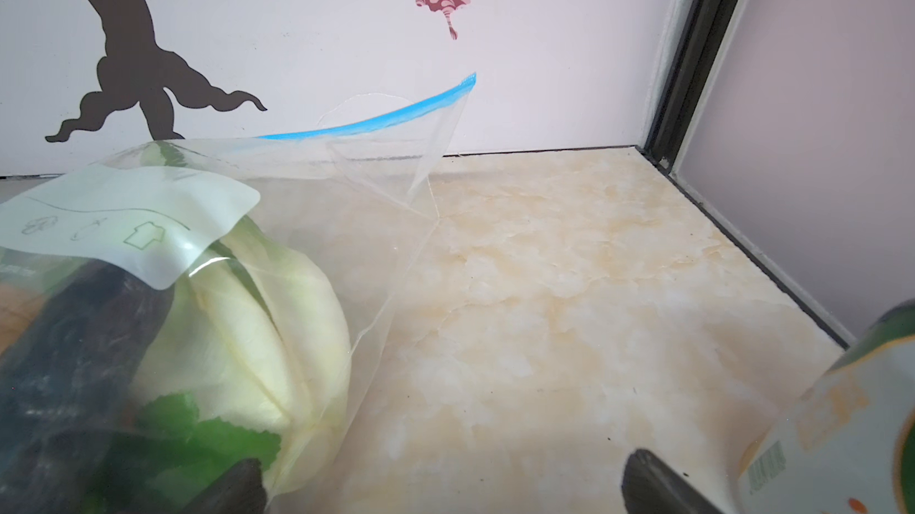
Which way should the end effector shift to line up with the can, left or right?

Right, no doubt.

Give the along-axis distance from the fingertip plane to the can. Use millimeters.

Approx. 11 millimetres.

